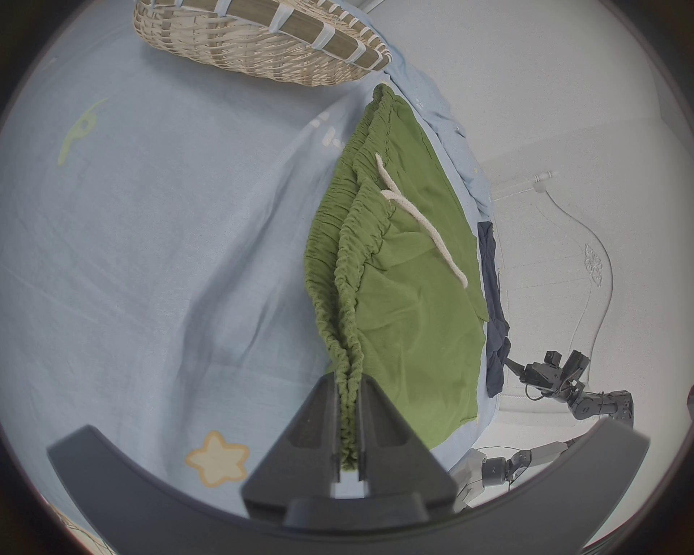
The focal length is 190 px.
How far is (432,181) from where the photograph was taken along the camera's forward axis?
248 millimetres

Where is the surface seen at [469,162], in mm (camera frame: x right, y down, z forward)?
(483, -457, 585)

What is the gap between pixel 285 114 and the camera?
0.12 meters

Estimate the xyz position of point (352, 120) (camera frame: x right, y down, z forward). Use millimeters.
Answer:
(7, -184, 179)

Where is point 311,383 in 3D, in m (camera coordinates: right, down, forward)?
(-0.023, 0.066, 0.107)

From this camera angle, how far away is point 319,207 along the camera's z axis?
12.1 cm

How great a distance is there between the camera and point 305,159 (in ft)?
0.42

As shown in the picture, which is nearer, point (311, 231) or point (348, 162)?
point (311, 231)

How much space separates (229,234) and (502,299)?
1.17 metres

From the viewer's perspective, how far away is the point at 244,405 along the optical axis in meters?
0.08

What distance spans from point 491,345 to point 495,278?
0.841 feet

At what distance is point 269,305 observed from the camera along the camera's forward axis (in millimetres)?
99

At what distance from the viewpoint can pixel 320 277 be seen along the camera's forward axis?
104 mm

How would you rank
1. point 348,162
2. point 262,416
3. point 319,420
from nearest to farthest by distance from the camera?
point 319,420 < point 262,416 < point 348,162

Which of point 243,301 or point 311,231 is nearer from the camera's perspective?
point 243,301

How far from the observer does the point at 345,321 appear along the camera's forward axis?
0.10 metres

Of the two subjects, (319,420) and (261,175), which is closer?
(319,420)

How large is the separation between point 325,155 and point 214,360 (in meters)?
0.16

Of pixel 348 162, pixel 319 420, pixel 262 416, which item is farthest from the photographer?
pixel 348 162

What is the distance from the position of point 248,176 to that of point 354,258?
0.08m

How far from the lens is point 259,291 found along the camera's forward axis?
0.315 feet

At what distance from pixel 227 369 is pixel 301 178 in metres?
0.13

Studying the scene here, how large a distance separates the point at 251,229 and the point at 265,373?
80 millimetres
